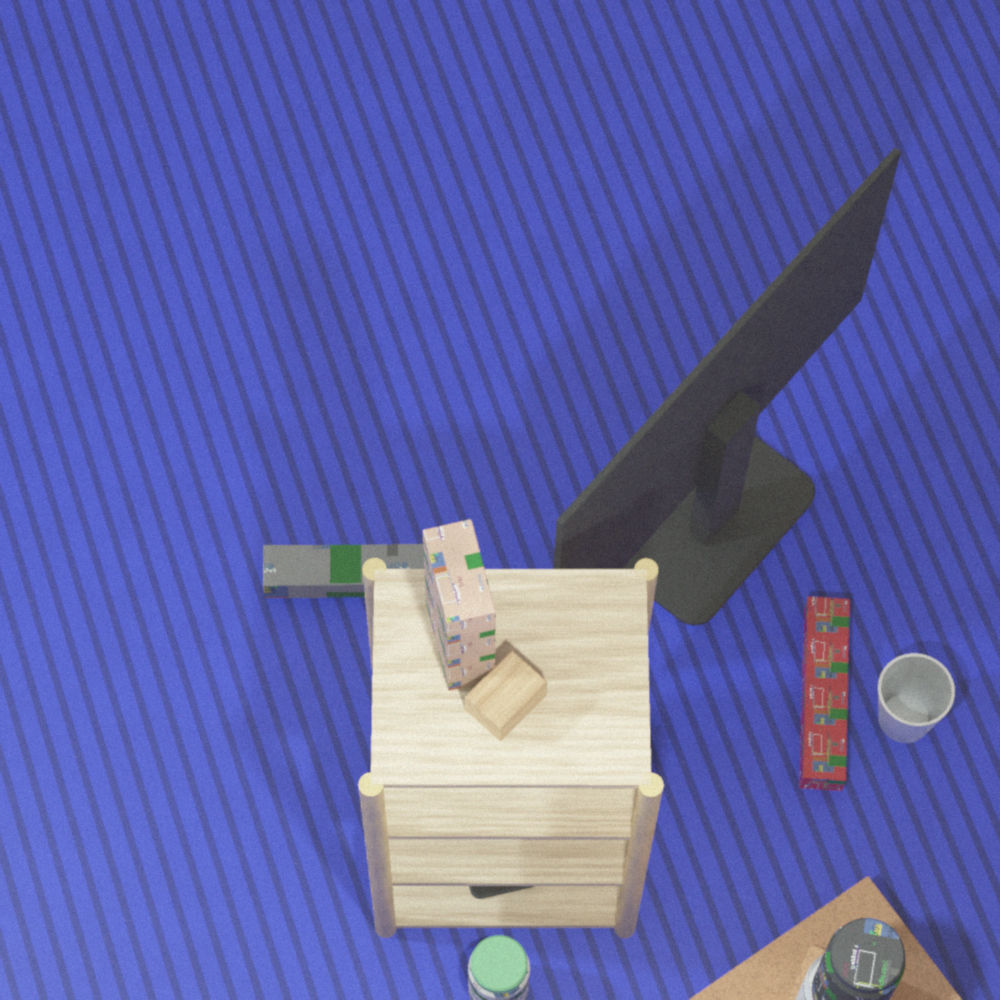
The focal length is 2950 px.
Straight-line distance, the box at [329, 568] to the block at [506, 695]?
around 2.0 ft

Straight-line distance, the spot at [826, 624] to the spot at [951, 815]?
around 0.8 ft

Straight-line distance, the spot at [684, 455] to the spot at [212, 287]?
around 2.1 ft

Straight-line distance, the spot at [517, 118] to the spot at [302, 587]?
around 2.1 ft

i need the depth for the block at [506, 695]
around 8.4 ft

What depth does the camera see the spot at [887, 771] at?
around 10.1 ft

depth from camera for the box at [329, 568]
around 10.3 ft

